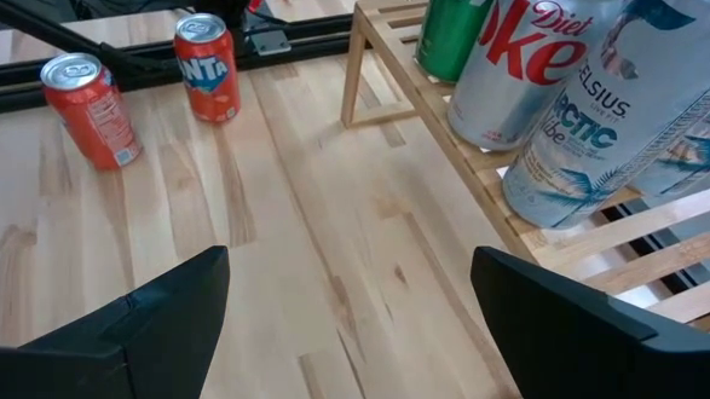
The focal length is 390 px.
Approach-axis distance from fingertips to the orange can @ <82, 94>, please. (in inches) The orange can @ <82, 94>: 11.2 in.
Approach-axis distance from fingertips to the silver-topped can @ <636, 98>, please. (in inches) The silver-topped can @ <636, 98>: 3.1 in.
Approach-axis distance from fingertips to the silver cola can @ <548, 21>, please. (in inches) The silver cola can @ <548, 21>: 5.1 in.
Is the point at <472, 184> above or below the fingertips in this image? The point at <472, 184> appears above the fingertips in the image.
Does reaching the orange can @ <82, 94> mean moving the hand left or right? Left, no doubt.
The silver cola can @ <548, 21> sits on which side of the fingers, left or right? The answer is right.
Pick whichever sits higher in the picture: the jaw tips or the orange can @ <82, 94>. In the picture, the orange can @ <82, 94> appears higher than the jaw tips.
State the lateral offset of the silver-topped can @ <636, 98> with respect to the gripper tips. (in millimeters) That's 126 mm right.
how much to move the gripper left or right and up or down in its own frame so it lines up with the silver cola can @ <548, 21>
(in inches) It's 4.2 in right and 2.8 in up.
